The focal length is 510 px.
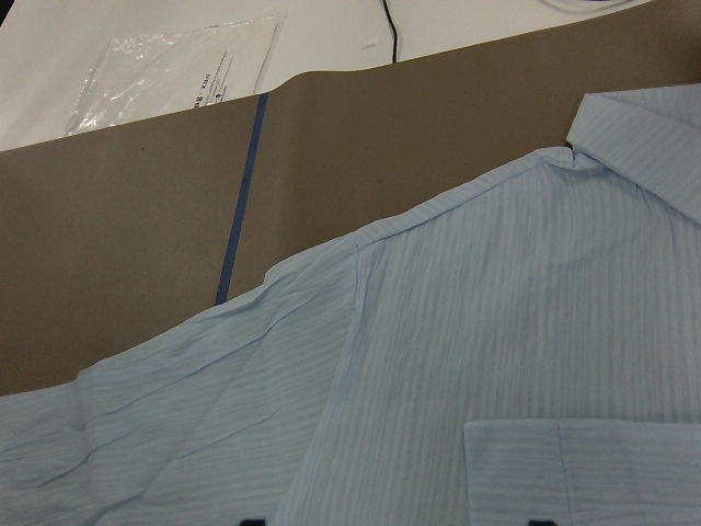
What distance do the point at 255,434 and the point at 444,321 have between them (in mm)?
140

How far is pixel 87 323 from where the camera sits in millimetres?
423

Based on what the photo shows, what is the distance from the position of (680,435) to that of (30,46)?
1.119 metres

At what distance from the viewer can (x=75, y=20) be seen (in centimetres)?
90.4

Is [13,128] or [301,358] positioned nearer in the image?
[301,358]

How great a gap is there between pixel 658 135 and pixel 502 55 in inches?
5.25

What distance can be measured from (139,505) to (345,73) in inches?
14.36

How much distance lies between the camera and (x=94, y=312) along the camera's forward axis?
1.395ft

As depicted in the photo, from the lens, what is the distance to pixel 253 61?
663 mm

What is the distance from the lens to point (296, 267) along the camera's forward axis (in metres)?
0.366

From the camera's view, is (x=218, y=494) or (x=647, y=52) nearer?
(x=218, y=494)

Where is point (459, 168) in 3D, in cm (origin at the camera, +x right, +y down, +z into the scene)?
(7.5, -6.5, 35.3)

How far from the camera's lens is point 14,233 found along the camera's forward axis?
1.697ft

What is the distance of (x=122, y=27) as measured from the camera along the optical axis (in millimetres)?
828

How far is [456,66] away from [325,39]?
0.288 metres

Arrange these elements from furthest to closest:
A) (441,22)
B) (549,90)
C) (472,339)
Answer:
(441,22), (549,90), (472,339)

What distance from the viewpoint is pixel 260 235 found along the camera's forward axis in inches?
15.53

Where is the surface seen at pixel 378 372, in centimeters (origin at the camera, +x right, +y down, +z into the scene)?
(1.6, 6.8, 31.0)

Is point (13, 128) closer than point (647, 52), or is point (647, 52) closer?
point (647, 52)

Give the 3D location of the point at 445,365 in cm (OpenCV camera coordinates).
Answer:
(5.5, 6.1, 29.7)

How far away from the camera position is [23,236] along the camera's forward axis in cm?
51.1

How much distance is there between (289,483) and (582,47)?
1.154ft

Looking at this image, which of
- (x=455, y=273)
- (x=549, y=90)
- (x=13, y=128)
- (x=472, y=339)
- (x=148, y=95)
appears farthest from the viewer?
(x=13, y=128)
